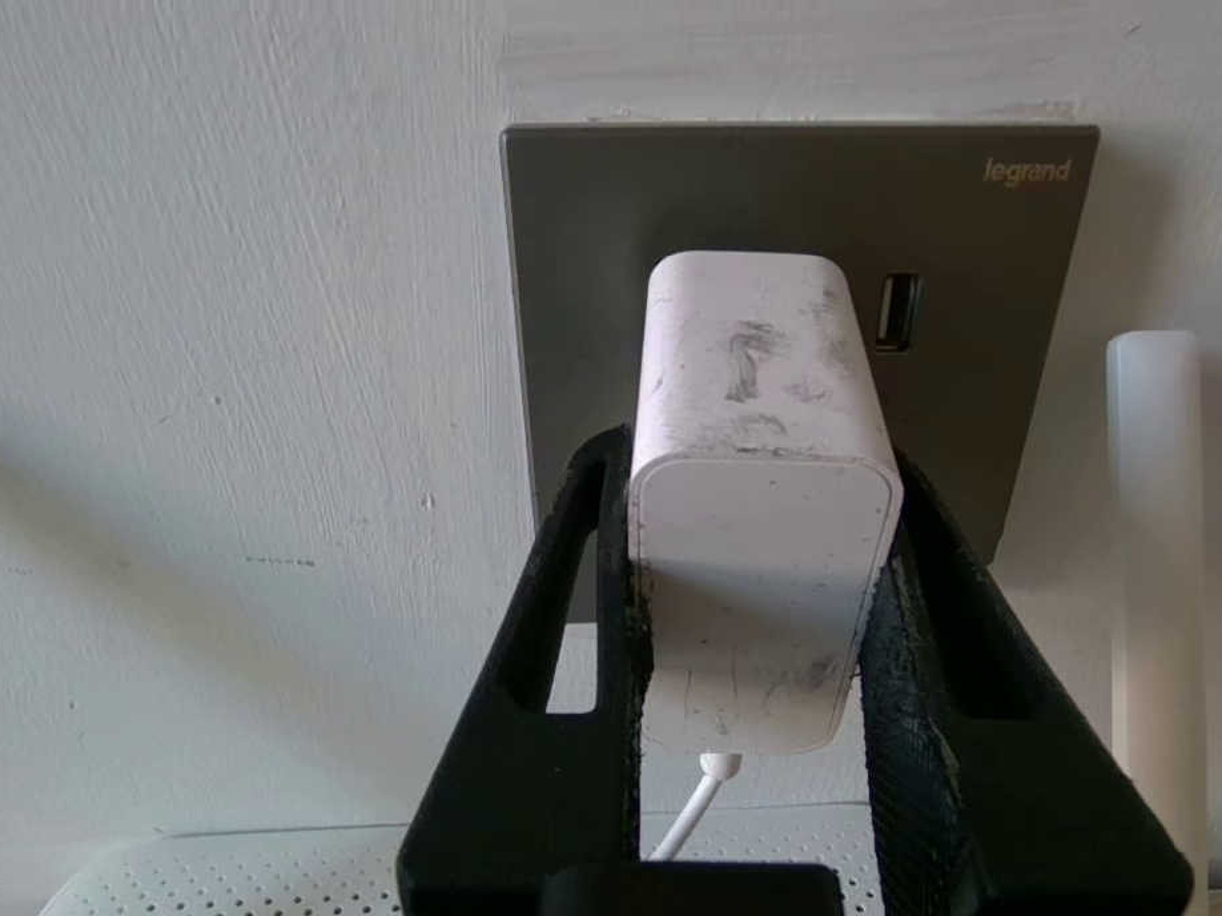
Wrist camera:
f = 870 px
- Estimate the distance from the camera to the dark grey square wall socket. Roughly is fine. Use a full sentence.
- In this image, the depth of the dark grey square wall socket is roughly 128 millimeters.
- Could you tell me how long the small white cube-shaped adapter is in the real world? Roughly is fine. Use a full sentence.
- At full length, the small white cube-shaped adapter measures close to 70 millimeters.
- will need to grip the small white cube-shaped adapter, how wide is it
Roughly is fine. Use a full sentence.
- For the small white cube-shaped adapter, the width is 30 millimeters.
